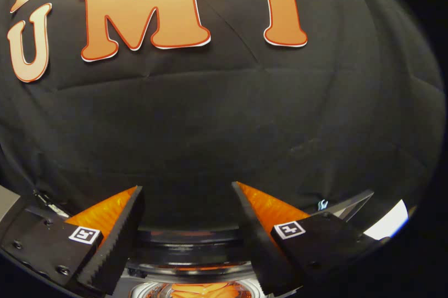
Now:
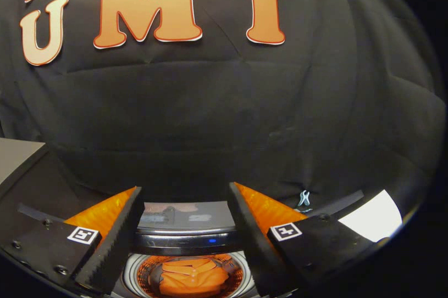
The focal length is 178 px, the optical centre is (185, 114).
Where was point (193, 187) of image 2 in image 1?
[207, 206]
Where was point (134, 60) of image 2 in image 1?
[131, 73]
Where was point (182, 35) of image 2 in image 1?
[185, 40]
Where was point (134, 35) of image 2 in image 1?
[128, 43]
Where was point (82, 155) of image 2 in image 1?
[85, 175]
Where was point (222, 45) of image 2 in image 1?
[236, 50]
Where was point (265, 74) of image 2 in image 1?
[287, 82]
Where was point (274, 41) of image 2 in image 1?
[295, 42]
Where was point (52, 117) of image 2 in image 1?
[49, 136]
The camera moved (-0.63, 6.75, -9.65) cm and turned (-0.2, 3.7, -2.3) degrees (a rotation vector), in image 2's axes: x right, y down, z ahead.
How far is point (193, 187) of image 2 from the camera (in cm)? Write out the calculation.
Same point in image 1: (207, 206)
Lens distortion: too large to triangulate
Depth ≈ 79.3 cm
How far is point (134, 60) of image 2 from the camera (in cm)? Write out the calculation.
Same point in image 1: (131, 73)
Lens distortion: too large to triangulate
Depth ≈ 55.2 cm
